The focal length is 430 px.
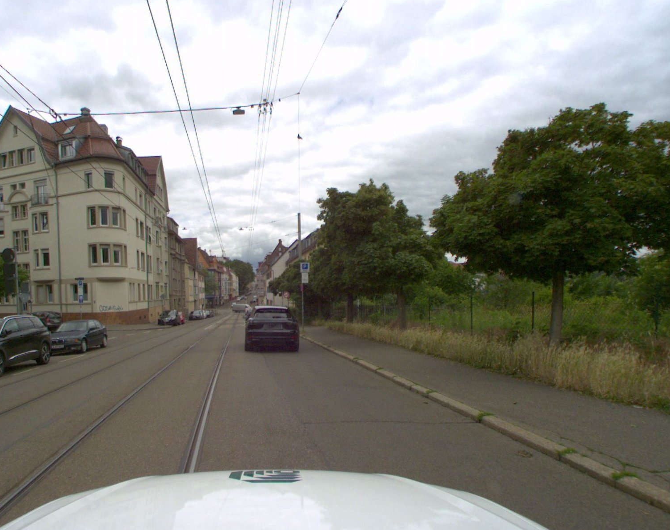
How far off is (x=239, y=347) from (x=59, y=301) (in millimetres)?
28516

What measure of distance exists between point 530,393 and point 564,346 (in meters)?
2.37

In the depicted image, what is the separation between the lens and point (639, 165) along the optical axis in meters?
8.08

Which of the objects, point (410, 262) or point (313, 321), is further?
point (313, 321)

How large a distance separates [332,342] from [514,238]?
416 inches

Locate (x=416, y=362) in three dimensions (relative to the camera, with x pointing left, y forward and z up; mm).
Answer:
(-2015, 11544, -2514)

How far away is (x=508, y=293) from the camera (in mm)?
30707

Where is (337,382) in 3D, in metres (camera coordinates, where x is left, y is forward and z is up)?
(0.00, 8.87, -2.42)

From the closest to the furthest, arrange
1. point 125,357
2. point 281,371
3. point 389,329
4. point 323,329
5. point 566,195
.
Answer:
1. point 566,195
2. point 281,371
3. point 125,357
4. point 389,329
5. point 323,329

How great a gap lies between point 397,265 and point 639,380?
29.5 ft

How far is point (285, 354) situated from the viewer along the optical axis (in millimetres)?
14065

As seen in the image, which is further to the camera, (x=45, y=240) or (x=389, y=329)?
(x=45, y=240)

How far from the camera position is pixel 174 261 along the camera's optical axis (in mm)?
65215

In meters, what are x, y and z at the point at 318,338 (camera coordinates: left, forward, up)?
(0.89, 20.53, -3.51)

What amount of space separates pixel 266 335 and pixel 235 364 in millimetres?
2999

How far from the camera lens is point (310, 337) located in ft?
70.4

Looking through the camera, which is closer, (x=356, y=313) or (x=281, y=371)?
(x=281, y=371)

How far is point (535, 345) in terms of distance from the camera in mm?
9542

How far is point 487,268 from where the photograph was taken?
1080 centimetres

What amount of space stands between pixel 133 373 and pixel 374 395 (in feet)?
19.3

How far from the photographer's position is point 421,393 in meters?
8.10

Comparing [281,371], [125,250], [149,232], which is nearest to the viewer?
[281,371]

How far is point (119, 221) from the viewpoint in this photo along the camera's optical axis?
3633cm
